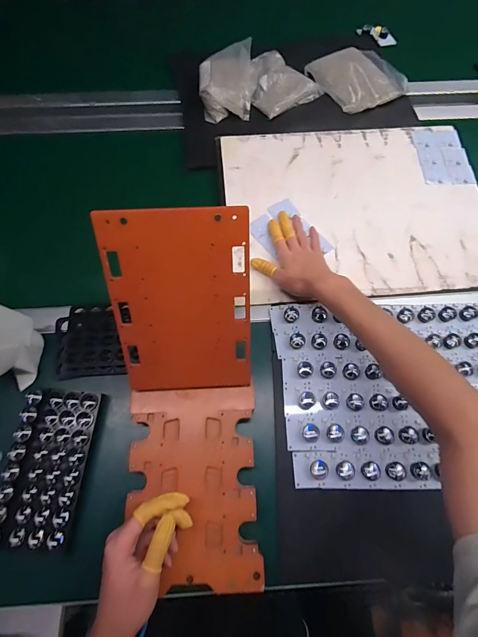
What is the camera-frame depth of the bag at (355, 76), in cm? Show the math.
Opposite edges: (304, 69), (406, 92)
Real span across the line of sight ≈ 22.6 cm
Span in pixels = √((406 − 304)² + (92 − 69)²) = 105 px
Focal length ≈ 330 px
Depth = focal length × real span ÷ span in pixels = 330 × 22.6 ÷ 105 = 71.0 cm
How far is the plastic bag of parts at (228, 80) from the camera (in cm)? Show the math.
Opposite edges: (247, 38), (247, 120)
Real span across the line of sight ≈ 17.3 cm
Span in pixels = 120 − 38 = 82 px
Depth = focal length × real span ÷ span in pixels = 330 × 17.3 ÷ 82 = 69.6 cm
